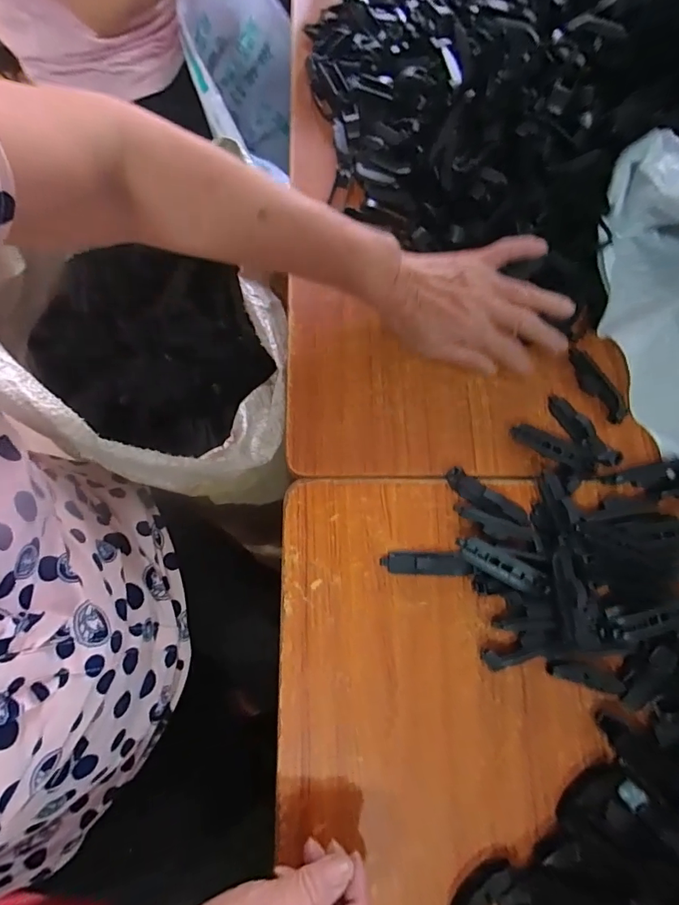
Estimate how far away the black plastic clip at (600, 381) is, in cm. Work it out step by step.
Endpoints: (568, 352), (624, 419)
Actual size ~ 7.8 cm
Size in pixels = sqrt((624 - 568)**2 + (419 - 352)**2) = 87 px
Focal length ~ 450 px
Depth = focal length * actual size / size in pixels = 450 * 7.8 / 87 = 40.3 cm
